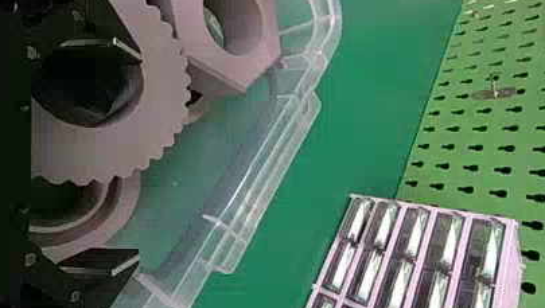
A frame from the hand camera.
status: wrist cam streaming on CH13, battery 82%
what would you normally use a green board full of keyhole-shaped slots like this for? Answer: it's normally used for hanging tools or parts on hooks.
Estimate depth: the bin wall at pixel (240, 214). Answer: about 6.5 inches
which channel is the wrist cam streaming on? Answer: it's streaming on CH13.
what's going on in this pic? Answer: a clear plastic bin holding big grey gear and nut shaped parts sits on a green surface, with a pinkish divided tray of shiny pieces and a green board full of holes to the right, and black gripper parts at the left edge.
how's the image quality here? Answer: it's evenly lit but a bit soft and low-res, with some blocky compression.
